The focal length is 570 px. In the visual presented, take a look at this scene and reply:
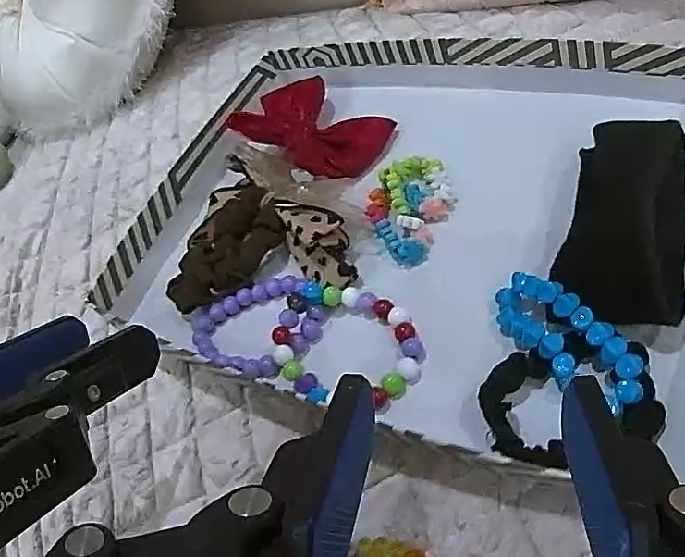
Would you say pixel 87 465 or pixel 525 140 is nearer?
pixel 87 465

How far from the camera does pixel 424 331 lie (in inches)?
9.95

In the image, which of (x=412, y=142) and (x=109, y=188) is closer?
(x=412, y=142)

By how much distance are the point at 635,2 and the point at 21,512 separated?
44.0 cm

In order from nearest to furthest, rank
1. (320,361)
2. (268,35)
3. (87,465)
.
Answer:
(87,465) → (320,361) → (268,35)

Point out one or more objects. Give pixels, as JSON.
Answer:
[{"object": "blue bead bracelet", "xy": [570, 332]}]

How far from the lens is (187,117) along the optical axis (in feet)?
1.580

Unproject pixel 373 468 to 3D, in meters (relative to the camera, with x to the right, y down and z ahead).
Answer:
(0.011, 0.079, 0.229)

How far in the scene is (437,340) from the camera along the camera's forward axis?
0.247 meters

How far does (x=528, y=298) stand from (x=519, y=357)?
32 mm

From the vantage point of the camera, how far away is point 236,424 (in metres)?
0.270

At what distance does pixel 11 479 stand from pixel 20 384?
9.6 cm

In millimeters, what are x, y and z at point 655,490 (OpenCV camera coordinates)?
(47, 34, 75)

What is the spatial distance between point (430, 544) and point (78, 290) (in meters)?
0.320

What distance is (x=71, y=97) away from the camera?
0.533 meters

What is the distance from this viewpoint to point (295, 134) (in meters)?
0.342

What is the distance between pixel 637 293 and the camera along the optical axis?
192 millimetres

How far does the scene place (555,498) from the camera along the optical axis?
0.618 feet
